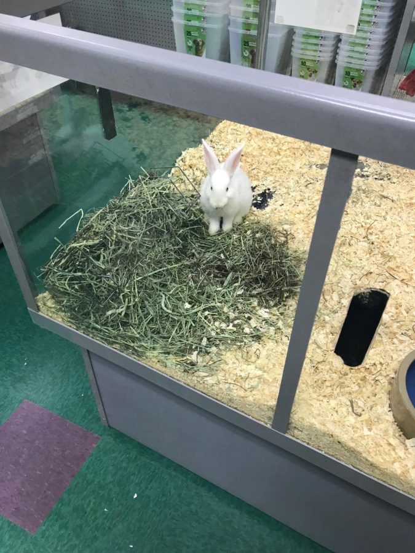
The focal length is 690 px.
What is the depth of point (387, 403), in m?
1.499
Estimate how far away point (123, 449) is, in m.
1.988
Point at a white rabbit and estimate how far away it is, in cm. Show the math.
Position in the image: (225, 190)
Edges: (225, 231), (233, 150)
Size in pixels = √((233 − 225)² + (231 − 150)²) = 81 px
Actual size ≈ 20.5 cm
Depth = focal length × actual size ÷ size in pixels = 690 × 20.5 ÷ 81 = 174.6 cm
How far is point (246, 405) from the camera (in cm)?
155.1
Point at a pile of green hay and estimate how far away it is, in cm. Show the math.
Position in the image: (170, 276)
Edges: (45, 266), (297, 287)
Size in pixels = √((297 − 45)² + (287 − 266)²) = 253 px
Actual size ≈ 62.3 cm
Depth = focal length × actual size ÷ size in pixels = 690 × 62.3 ÷ 253 = 169.9 cm
